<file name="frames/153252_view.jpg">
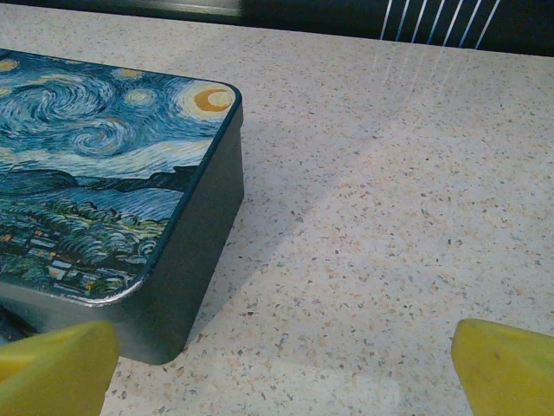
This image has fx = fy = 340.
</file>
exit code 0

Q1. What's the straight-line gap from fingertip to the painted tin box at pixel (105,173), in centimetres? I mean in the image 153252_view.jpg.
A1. 9.7

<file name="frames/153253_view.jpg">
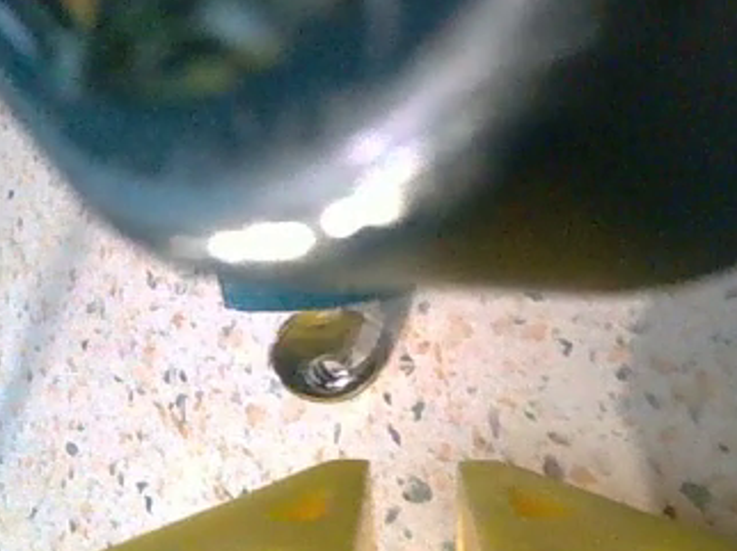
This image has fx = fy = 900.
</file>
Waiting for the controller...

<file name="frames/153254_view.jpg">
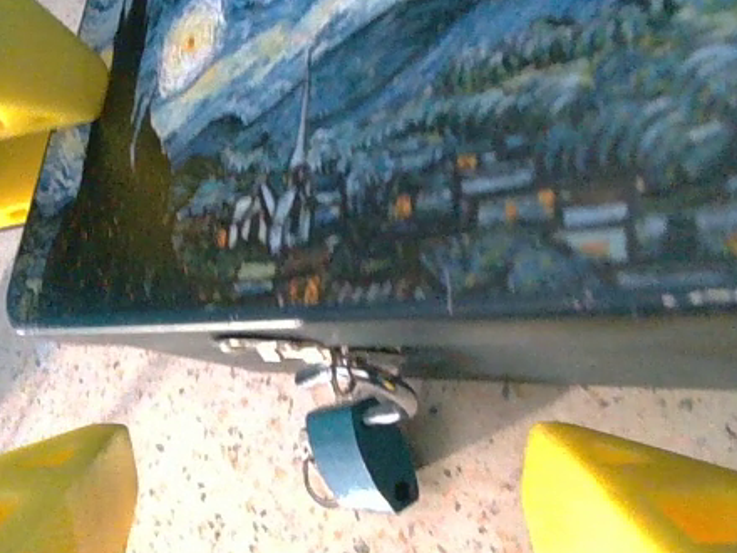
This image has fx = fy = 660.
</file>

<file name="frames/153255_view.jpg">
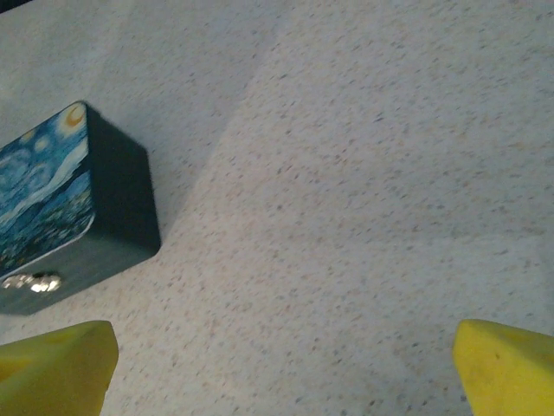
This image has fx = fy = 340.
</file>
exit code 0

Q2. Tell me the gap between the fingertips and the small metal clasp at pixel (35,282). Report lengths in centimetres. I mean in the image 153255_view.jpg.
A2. 25.6

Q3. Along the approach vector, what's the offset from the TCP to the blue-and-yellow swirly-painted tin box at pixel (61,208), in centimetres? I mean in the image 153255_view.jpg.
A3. 15.1

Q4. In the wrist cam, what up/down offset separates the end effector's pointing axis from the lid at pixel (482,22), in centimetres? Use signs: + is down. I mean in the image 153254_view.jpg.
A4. -5.7

